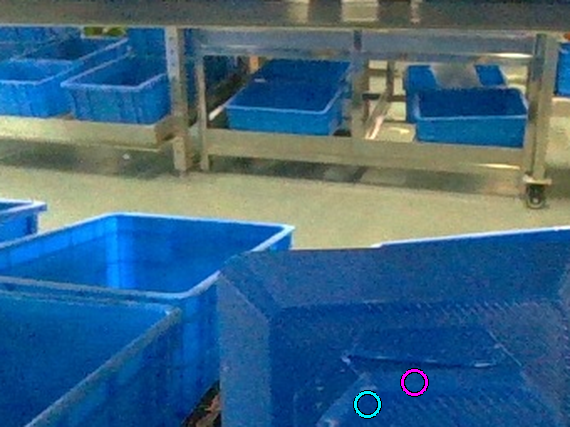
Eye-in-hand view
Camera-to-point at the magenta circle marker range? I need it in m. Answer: Approximately 0.065 m.
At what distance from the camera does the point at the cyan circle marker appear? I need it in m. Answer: That's 0.065 m.
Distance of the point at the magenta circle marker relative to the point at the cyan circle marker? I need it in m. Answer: It's about 0.005 m.
